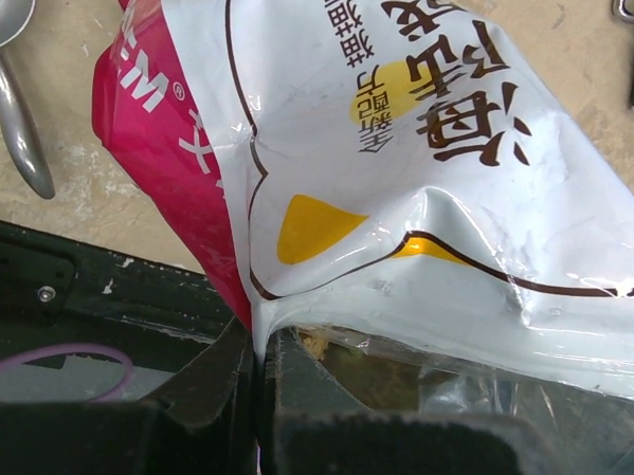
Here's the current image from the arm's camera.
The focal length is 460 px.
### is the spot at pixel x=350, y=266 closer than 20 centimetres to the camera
Yes.

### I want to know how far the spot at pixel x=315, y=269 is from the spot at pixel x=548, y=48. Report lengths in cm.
41.8 centimetres.

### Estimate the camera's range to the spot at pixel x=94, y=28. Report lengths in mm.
294 millimetres.

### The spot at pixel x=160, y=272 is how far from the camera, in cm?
39.0 centimetres.

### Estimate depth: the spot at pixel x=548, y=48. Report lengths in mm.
418 millimetres.

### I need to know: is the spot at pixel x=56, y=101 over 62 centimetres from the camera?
No.

